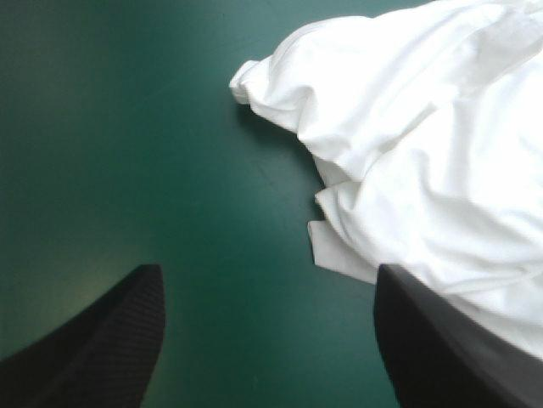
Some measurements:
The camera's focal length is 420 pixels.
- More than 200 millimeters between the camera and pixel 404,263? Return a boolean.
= True
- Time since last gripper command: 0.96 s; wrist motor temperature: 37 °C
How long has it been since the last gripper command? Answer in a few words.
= 0.96 s
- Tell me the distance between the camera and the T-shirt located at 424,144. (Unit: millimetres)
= 278
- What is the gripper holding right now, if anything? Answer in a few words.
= Nothing, it's empty.
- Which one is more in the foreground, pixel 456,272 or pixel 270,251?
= pixel 456,272
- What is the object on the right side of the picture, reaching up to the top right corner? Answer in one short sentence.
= It is a crumpled piece of white fabric, probably a garment.
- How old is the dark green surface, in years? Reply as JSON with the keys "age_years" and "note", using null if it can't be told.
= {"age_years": null, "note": "The photo doesn't show how old the surface is."}
